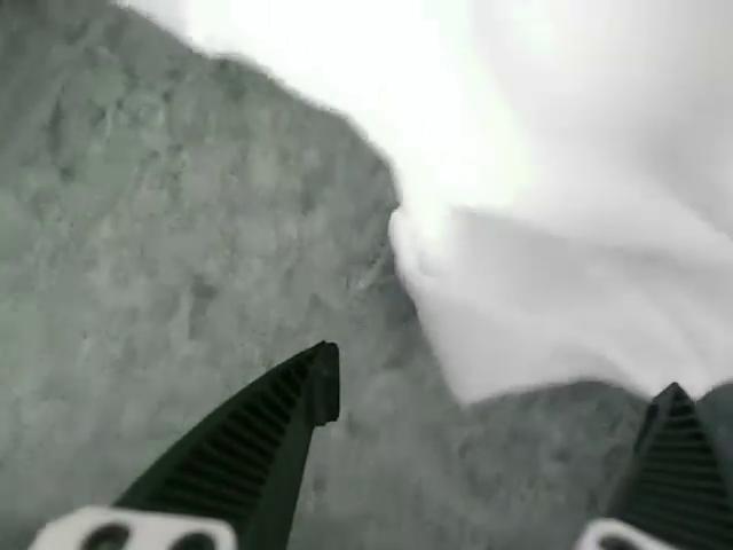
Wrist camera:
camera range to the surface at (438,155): 14 cm
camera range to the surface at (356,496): 17 cm
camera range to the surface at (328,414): 12 cm
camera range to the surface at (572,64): 13 cm
